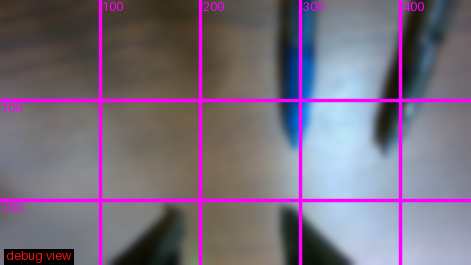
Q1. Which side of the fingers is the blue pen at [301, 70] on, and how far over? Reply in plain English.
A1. The left-right offset of the blue pen at [301, 70] with respect to the end effector is 2.8 cm to the right.

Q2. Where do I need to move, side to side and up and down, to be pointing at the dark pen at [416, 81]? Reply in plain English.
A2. Pointing the fingers straight at the dark pen at [416, 81] calls for a shift of 8.0 cm to the right and 4.8 cm up.

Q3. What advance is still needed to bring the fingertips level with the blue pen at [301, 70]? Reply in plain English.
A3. Along the tool axis, the blue pen at [301, 70] sits beyond the tool tip by 2.9 cm.

